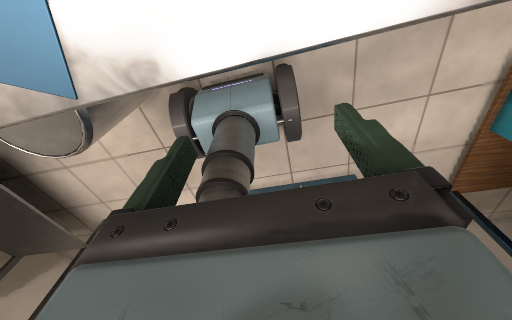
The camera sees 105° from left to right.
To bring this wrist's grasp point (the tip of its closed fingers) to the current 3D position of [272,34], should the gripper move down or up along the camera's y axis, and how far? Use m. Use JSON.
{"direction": "up", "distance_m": 0.102}

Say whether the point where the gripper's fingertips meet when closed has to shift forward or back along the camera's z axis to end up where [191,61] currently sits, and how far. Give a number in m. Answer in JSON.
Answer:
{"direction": "forward", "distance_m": 0.058}

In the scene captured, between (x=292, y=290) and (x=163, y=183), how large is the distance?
96 millimetres

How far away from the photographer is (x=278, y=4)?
0.588ft

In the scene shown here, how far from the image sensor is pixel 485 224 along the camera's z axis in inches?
46.74

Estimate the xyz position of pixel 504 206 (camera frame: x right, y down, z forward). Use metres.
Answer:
(2.035, 0.381, 1.604)

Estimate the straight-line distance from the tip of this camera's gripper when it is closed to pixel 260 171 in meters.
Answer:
1.277

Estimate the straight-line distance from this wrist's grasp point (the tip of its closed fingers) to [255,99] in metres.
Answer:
0.658

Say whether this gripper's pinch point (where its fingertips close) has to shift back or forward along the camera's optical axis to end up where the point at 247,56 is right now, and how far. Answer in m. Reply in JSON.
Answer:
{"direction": "forward", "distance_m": 0.054}

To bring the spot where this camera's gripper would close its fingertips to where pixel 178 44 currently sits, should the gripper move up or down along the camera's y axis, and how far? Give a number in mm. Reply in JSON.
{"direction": "up", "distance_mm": 96}

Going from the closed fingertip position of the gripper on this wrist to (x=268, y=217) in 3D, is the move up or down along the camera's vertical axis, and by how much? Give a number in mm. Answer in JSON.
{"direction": "down", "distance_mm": 39}

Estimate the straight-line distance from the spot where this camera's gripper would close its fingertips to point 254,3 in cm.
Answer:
12.5

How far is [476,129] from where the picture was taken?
1.187 metres

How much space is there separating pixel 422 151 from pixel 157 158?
1788 millimetres

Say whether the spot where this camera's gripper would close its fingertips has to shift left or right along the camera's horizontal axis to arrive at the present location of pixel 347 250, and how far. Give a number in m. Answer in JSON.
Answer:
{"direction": "right", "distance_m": 0.019}

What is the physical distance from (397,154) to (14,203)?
2.019 m

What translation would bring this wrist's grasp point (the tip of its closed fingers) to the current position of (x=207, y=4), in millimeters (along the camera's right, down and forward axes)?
(-47, -121, 29)

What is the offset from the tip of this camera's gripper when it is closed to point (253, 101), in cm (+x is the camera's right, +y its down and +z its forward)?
(-1.3, -20.8, 61.7)

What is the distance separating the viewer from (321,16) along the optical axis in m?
0.184

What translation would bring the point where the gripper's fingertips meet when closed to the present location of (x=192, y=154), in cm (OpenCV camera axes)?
(-5.3, 1.7, 0.3)
